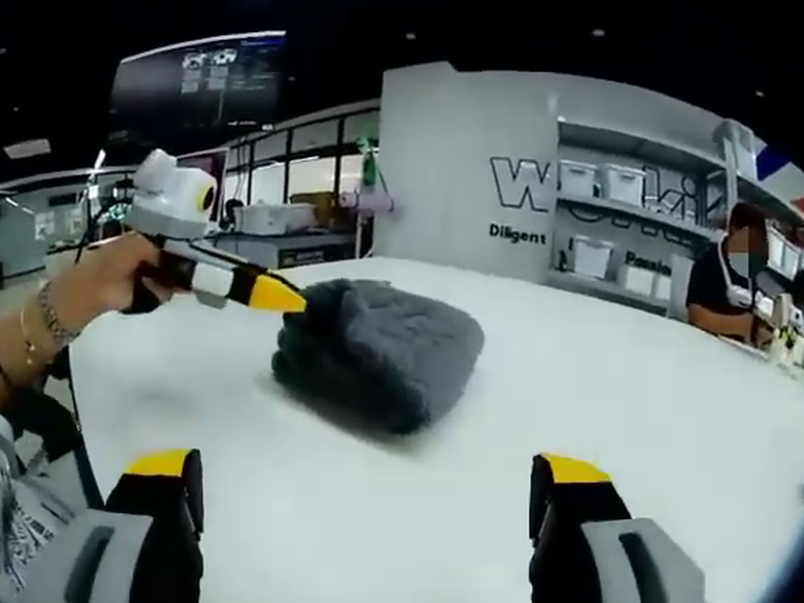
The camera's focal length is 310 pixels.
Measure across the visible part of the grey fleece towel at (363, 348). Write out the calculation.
Real size ≈ 18.1 cm
Edge pixels: (283, 318), (463, 387)
Size in the image = √((463 − 283)² + (387 − 318)²) = 193 px
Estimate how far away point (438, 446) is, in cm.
23.4
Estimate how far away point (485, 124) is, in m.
2.32
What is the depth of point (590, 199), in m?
1.53
